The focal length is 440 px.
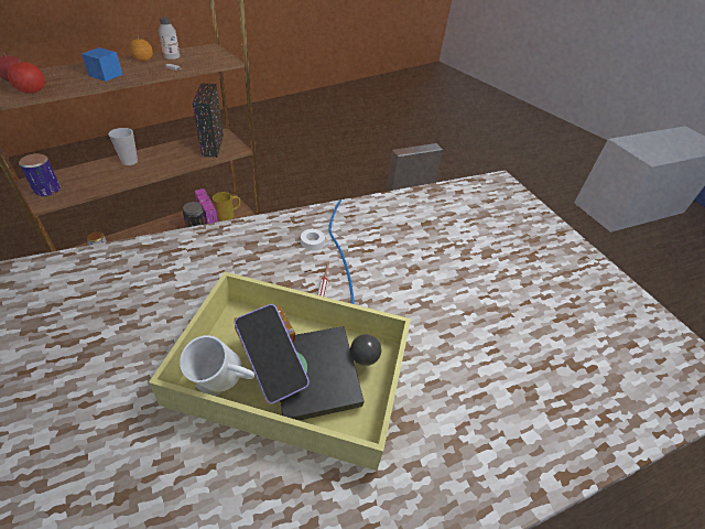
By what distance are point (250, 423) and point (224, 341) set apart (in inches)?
7.84

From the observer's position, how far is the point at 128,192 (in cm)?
243.5

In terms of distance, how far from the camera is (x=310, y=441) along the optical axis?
68.0 cm

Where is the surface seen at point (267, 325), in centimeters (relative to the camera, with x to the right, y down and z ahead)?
(-14.5, 10.4, 74.1)

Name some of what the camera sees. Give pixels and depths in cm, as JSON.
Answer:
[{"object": "box", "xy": [325, 376], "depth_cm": 75.7}, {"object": "ball", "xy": [366, 349], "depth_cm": 75.9}]

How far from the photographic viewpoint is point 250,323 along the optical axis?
0.74 meters

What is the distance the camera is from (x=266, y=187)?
2.57 meters

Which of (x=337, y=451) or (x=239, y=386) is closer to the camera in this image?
(x=337, y=451)

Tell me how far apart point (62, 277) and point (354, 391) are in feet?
2.20

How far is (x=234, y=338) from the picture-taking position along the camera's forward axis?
844 millimetres

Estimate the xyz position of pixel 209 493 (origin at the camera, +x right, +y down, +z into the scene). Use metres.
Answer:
(-0.212, 0.340, 0.648)

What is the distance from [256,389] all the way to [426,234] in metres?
0.59

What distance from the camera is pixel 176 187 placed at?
250.1 cm

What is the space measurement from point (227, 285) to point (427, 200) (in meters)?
0.63

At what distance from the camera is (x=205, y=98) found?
1.47 metres

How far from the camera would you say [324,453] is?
0.70 meters

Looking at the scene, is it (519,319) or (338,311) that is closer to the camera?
(338,311)

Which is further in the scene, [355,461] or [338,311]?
[338,311]
